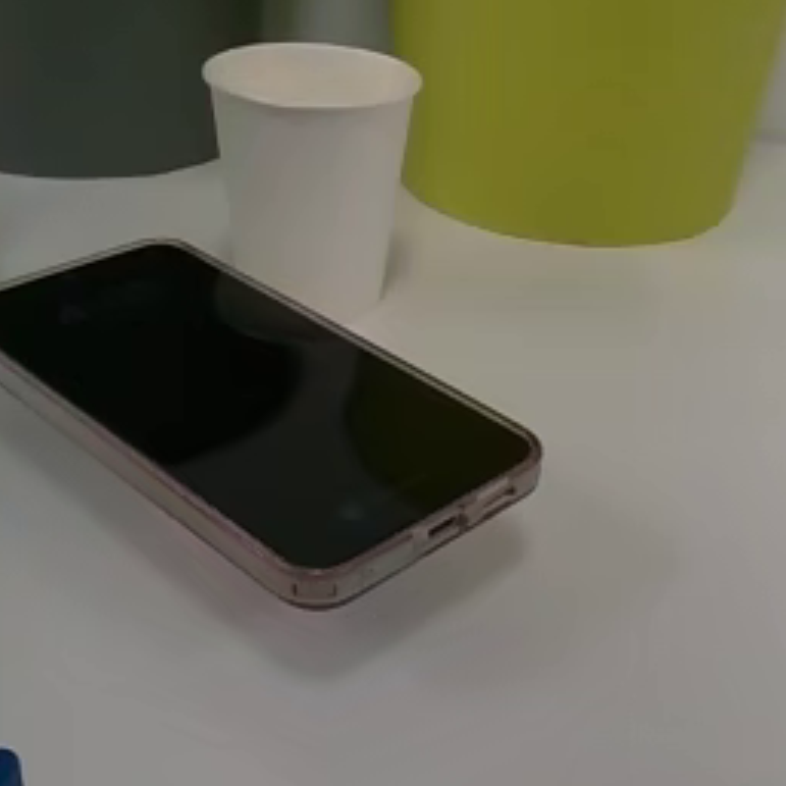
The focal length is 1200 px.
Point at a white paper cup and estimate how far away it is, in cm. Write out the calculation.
Position in the image: (313, 160)
Opposite edges: (221, 160), (395, 192)
Size in the image = sqrt((395 - 221)**2 + (192 - 160)**2) = 177 px
True size ~ 5.9 cm
Depth = focal length * true size / size in the image = 1200 * 5.9 / 177 = 40.0 cm
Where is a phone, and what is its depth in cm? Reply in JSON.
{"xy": [307, 460], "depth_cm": 28.2}
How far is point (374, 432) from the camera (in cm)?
29.4
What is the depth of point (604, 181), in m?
0.49
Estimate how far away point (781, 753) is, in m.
0.27
